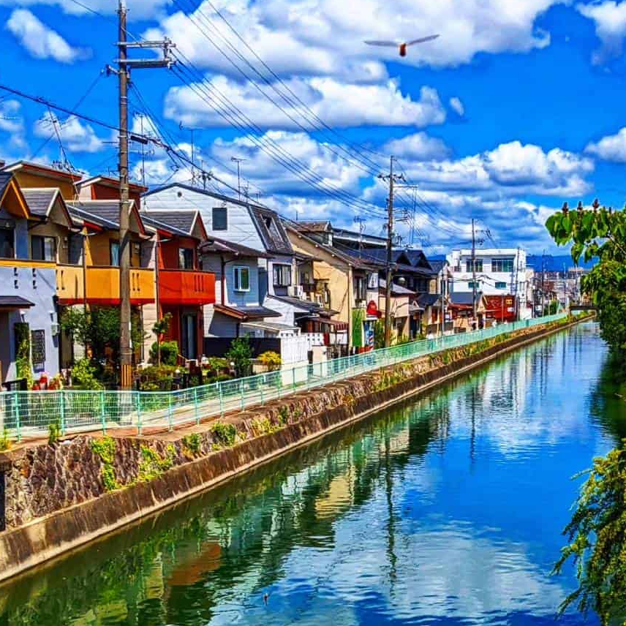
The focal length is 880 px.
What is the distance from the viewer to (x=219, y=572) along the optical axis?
18154 millimetres

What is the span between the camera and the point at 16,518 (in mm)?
15953

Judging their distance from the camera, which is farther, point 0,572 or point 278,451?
point 278,451

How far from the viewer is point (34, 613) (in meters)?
15.2

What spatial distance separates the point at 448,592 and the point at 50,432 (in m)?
8.42

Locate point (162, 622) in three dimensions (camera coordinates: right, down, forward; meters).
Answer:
(-2.64, 5.44, 15.51)

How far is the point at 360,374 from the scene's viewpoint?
139ft

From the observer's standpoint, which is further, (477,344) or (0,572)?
(477,344)

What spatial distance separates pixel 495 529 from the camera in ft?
68.9

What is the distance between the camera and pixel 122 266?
22377 millimetres

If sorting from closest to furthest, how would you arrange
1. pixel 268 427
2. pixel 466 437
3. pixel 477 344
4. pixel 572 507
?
1. pixel 572 507
2. pixel 268 427
3. pixel 466 437
4. pixel 477 344

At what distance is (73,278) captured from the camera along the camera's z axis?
30.9 m

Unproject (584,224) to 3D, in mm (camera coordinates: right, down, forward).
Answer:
(2247, -729, 7252)

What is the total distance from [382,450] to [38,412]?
16860mm

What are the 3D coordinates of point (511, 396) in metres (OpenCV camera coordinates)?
(10.95, 4.62, 48.52)

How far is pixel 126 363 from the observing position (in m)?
22.9

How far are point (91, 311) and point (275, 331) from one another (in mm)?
14733

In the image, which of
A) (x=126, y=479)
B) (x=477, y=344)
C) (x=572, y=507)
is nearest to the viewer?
(x=572, y=507)

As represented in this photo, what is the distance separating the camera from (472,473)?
27997 millimetres

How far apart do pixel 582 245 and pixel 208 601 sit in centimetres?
1158

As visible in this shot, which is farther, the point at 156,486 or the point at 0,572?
the point at 156,486

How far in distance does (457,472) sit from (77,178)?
72.2 ft

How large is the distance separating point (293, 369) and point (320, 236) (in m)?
35.9
